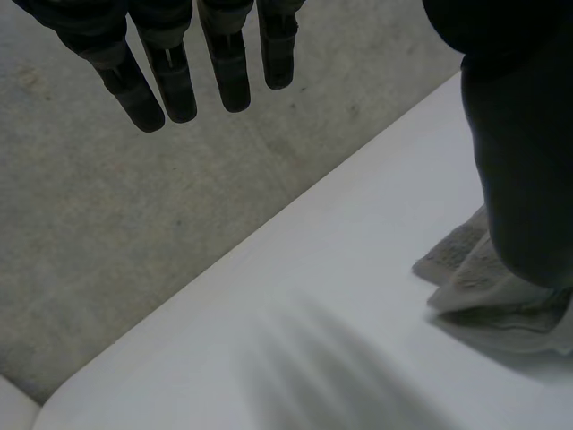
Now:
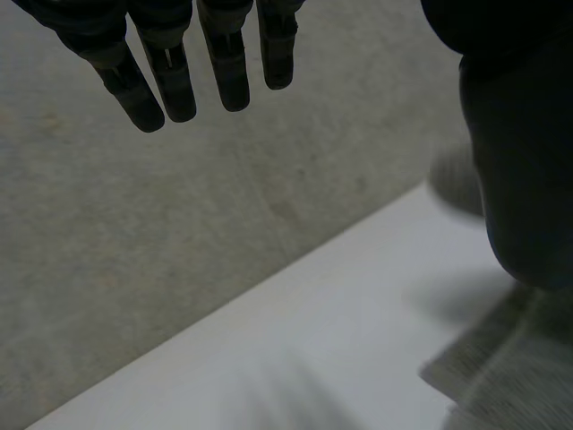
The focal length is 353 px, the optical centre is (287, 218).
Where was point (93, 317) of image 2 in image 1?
[108, 273]
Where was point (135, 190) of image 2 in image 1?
[128, 142]
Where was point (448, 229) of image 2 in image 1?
[447, 140]
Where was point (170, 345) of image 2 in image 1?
[188, 290]
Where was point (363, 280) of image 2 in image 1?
[370, 199]
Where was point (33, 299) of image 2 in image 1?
[46, 262]
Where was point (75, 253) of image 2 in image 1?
[79, 212]
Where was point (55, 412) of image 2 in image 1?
[90, 364]
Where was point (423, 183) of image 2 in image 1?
[416, 105]
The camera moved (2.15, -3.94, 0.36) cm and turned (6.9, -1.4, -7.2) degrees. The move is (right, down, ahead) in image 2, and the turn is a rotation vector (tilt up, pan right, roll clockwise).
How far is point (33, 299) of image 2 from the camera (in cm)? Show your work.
Same point in image 1: (46, 262)
Lens distortion: small
With the camera's turn undone = (46, 262) rotated by (-6.9, 1.4, 7.2) degrees = (48, 274)
Parallax in y = 274 - 299 = -25 px
Pixels from centre = 274 - 218 = 56 px
Depth = (focal length * move down - pixels from centre * move ahead) / parallax = (353 * (-3.94) - 56 * 0.36) / (-25) = (-1390.82 - 20.16) / (-25) = -1410.98 / (-25) = 56.4 cm
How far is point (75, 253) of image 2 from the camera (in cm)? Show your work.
Same point in image 1: (79, 212)
Lens distortion: small
With the camera's turn undone = (79, 212) rotated by (-6.9, 1.4, 7.2) degrees = (90, 229)
Parallax in y = 229 - 253 = -24 px
Pixels from centre = 229 - 218 = 11 px
Depth = (focal length * move down - pixels from centre * move ahead) / parallax = (353 * (-3.94) - 11 * 0.36) / (-24) = (-1390.82 - 3.96) / (-24) = -1394.78 / (-24) = 58.1 cm
